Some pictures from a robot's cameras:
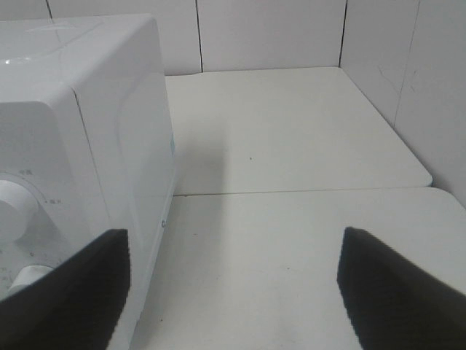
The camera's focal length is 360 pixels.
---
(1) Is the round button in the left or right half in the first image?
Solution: left
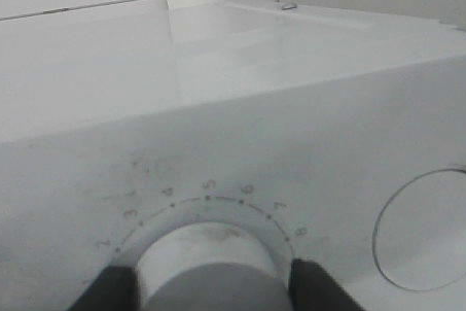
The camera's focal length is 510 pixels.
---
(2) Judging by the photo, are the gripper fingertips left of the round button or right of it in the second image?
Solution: left
